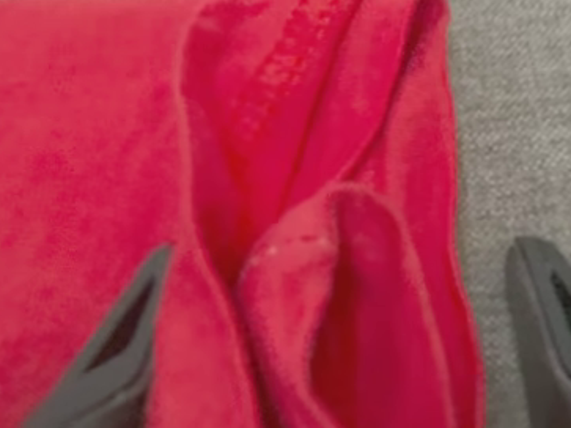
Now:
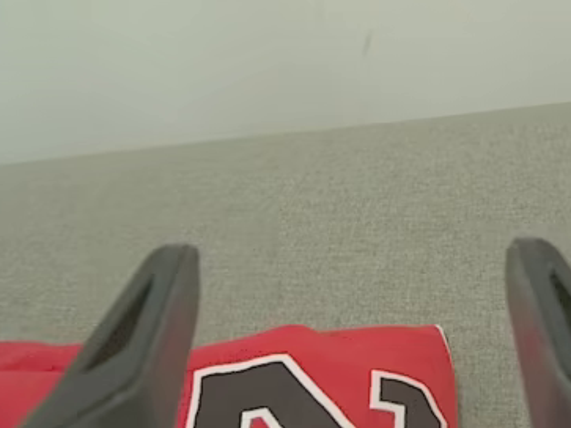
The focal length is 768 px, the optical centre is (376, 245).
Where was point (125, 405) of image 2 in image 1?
on the gripper
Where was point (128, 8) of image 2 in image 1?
out of view
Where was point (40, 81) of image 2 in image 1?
out of view
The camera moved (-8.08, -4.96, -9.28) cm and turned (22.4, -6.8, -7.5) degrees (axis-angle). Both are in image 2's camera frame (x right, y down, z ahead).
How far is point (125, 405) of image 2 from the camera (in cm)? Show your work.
Match in image 1: it moves with the camera, so can't triangulate
Depth ~ 8.1 cm
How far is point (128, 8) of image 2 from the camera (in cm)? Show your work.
Match in image 1: out of view, so can't triangulate
Depth ~ 66.8 cm
